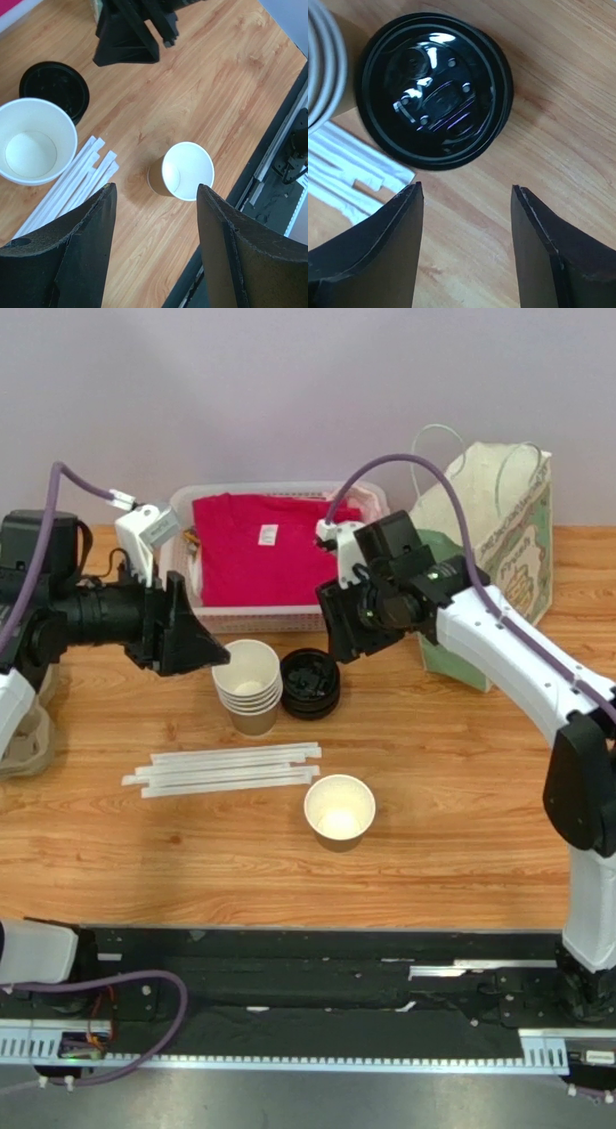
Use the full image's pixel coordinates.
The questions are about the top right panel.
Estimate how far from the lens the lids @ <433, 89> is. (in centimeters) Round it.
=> Somewhere near 23 cm.
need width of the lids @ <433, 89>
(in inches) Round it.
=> About 4 in, judging by the image.
